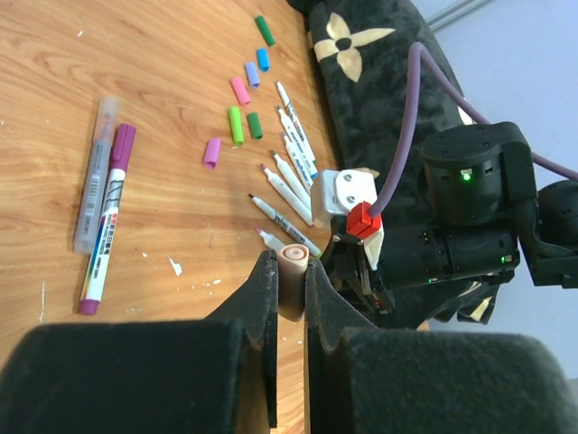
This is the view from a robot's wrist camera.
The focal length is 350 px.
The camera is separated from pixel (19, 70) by 22 centimeters.
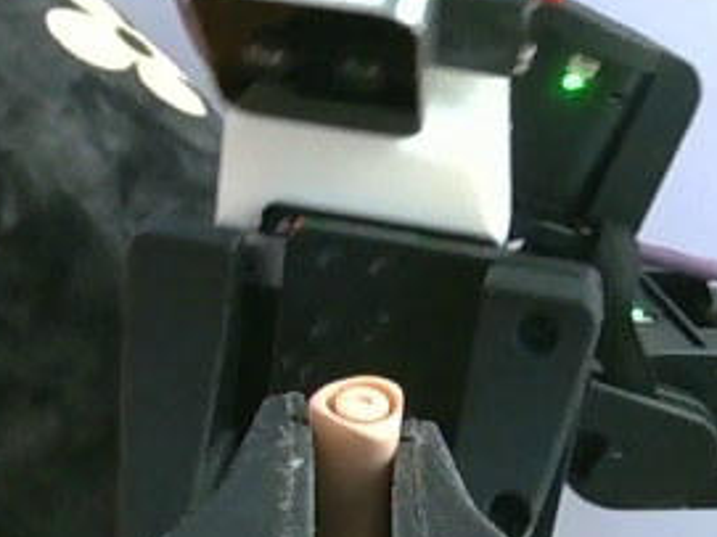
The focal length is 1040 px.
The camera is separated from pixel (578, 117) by 26 centimeters.
